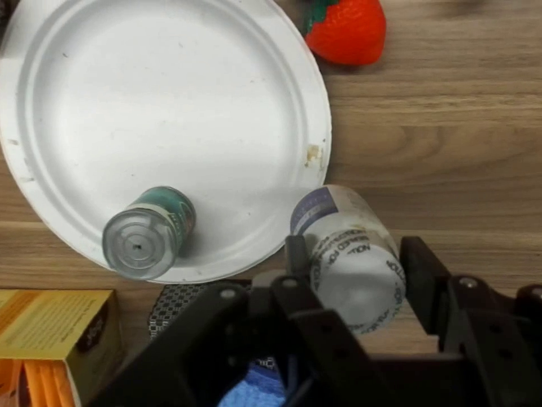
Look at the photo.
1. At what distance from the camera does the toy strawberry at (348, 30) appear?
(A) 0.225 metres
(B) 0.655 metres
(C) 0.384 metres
(A)
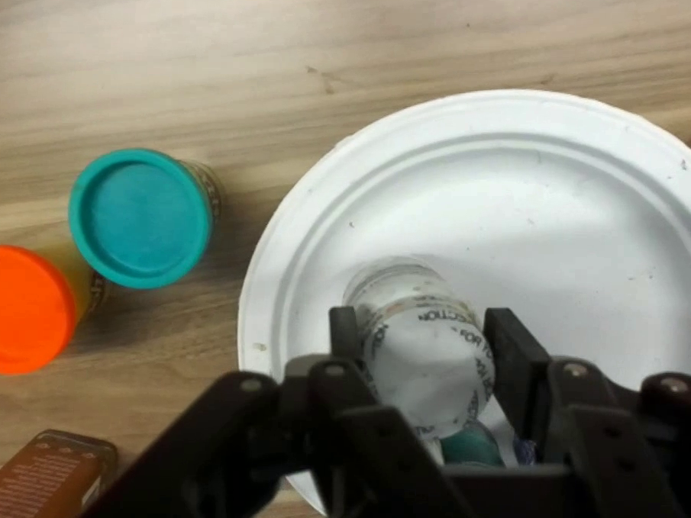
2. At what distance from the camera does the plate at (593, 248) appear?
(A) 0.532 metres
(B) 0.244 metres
(B)
